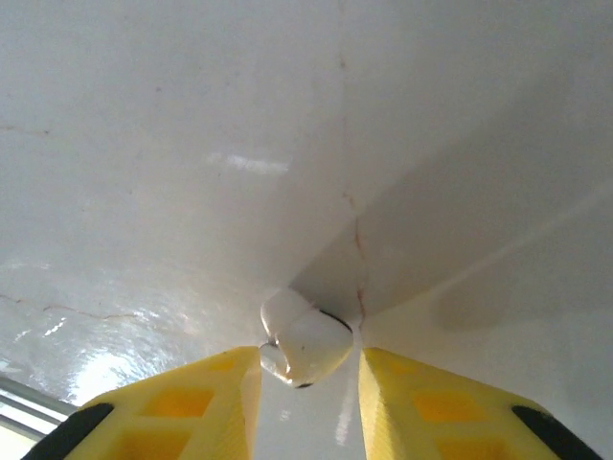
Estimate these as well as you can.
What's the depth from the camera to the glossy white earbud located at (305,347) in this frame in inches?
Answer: 3.5 inches.
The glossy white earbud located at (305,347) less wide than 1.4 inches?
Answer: Yes.
